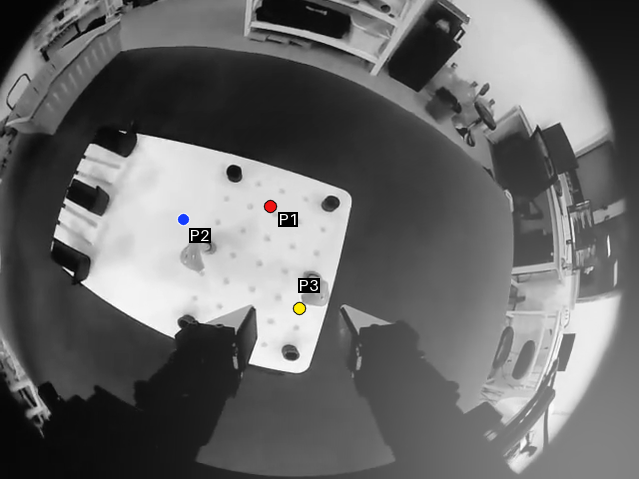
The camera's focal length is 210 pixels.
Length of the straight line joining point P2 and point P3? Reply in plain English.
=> About 11.4 centimetres.
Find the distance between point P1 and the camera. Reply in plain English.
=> Depth: 16.3 centimetres.
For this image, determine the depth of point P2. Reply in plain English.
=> 14.6 centimetres from the camera.
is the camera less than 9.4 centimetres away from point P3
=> No.
